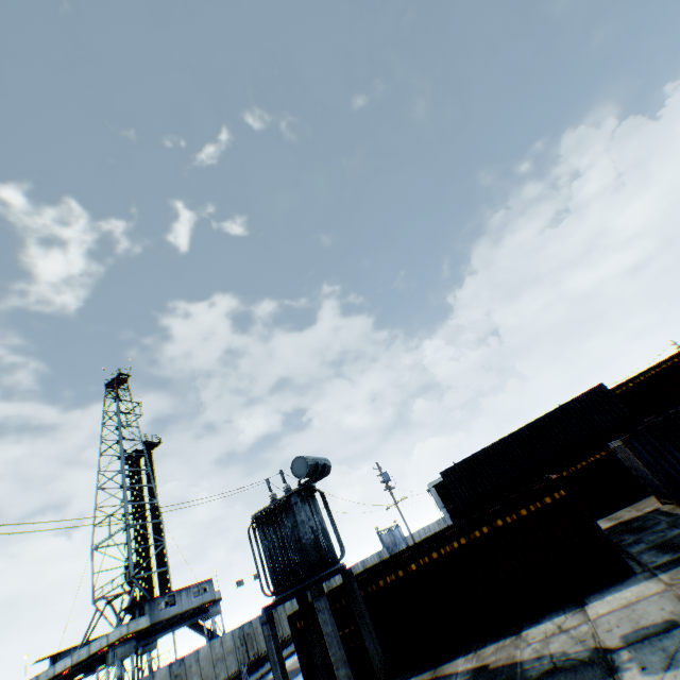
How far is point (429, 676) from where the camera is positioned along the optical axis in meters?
10.4

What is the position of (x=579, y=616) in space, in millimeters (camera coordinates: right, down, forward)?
(6485, 7492, 9203)

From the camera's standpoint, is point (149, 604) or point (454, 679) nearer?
point (454, 679)

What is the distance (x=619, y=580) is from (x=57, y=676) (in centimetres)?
4087

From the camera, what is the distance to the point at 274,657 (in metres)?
10.5

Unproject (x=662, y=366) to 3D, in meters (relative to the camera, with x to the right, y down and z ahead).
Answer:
(25.61, 2.07, 27.00)

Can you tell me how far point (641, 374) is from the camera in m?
27.5

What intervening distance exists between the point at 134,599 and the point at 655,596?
133ft

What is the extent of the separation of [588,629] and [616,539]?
7571 mm

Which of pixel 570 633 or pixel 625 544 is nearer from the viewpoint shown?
pixel 570 633

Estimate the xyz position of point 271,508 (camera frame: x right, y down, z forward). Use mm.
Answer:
(-2529, 6215, 12547)

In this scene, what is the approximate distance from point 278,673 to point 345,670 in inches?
90.1

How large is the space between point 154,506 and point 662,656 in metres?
44.7

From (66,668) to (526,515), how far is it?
38.3 metres

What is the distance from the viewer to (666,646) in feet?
21.0

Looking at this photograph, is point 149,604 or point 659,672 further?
point 149,604

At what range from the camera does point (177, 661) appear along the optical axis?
79.4ft

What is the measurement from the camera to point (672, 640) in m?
6.50

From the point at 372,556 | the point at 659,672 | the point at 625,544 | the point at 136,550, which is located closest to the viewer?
the point at 659,672

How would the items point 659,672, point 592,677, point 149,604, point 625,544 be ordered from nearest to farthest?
point 659,672 < point 592,677 < point 625,544 < point 149,604

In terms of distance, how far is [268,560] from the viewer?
12.3 m

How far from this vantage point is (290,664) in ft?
80.1

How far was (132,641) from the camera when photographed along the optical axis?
88.1 feet
